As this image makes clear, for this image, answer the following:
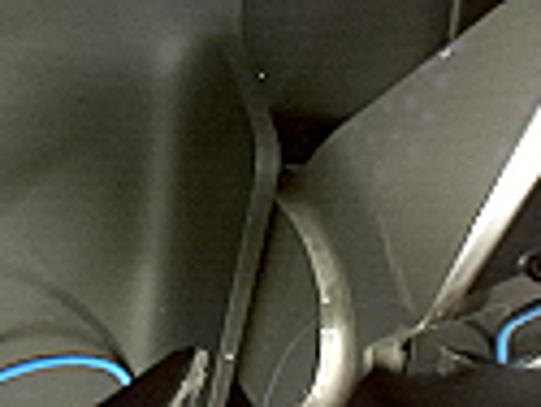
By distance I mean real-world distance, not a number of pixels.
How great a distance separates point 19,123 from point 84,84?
0.096ft

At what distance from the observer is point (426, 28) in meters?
0.28

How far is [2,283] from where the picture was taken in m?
0.15

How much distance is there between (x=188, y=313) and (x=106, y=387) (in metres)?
0.06

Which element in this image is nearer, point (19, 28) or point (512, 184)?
point (512, 184)

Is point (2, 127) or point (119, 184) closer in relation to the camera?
point (2, 127)

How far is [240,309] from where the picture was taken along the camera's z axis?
7.01 inches

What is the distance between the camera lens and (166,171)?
0.18 meters

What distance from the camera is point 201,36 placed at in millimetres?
170

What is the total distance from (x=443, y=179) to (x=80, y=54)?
142 millimetres

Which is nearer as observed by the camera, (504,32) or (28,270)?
(504,32)

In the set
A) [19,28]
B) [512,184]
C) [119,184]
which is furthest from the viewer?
[119,184]

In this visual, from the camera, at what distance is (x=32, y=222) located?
0.16 metres

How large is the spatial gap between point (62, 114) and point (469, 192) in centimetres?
15.1

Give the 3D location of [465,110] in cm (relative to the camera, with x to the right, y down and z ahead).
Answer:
(5.9, -2.8, 12.3)

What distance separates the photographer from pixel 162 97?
6.65 inches

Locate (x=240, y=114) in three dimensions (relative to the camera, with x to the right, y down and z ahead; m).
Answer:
(-0.013, -0.036, 0.159)

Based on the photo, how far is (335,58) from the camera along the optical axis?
0.25m

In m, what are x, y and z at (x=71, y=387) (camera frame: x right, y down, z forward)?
(-0.096, 0.089, 0.179)

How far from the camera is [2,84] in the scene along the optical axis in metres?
0.14

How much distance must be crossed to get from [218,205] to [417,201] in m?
0.08

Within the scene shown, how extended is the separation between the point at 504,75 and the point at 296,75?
13.6 centimetres

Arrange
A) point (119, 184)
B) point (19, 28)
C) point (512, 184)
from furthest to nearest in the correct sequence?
point (119, 184) > point (19, 28) > point (512, 184)
